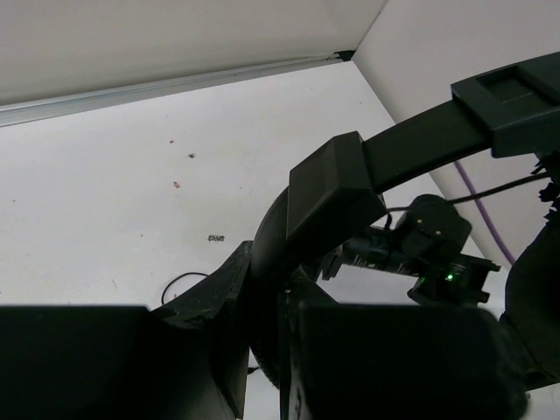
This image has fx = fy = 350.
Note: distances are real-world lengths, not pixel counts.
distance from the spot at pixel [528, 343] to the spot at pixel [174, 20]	0.66 m
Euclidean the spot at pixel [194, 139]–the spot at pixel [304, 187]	0.61 m
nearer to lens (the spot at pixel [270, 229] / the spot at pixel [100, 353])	the spot at pixel [100, 353]
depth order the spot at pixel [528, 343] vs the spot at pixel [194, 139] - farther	the spot at pixel [194, 139]
